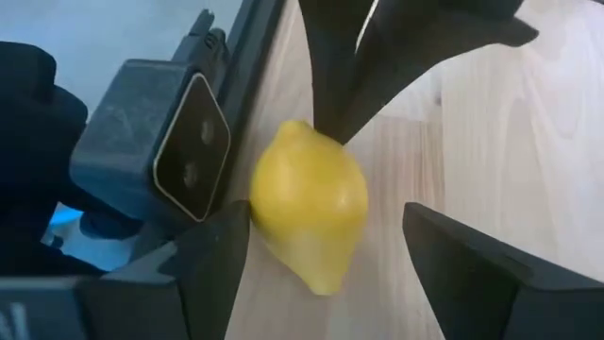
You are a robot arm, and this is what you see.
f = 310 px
<question>Would the yellow lemon at (309, 187) make it through a 9 centimetres-wide passage?</question>
<answer>yep</answer>
<question>depth from camera for the yellow lemon at (309, 187)
(in cm)</question>
<answer>10 centimetres</answer>
